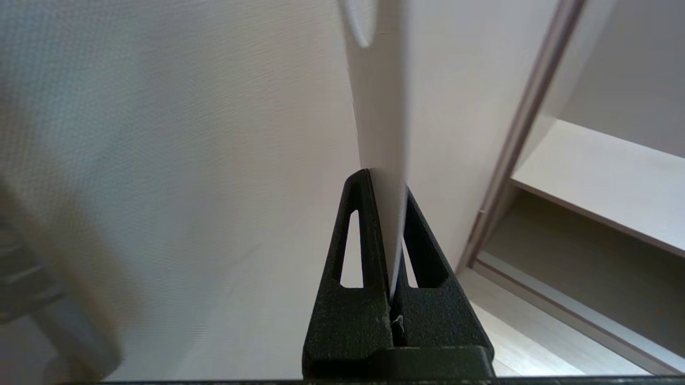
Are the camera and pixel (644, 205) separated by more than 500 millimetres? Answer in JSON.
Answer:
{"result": true}
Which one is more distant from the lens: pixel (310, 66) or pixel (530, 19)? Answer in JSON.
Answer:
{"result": "pixel (530, 19)"}
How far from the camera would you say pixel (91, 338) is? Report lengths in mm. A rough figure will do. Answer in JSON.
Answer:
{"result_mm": 149}
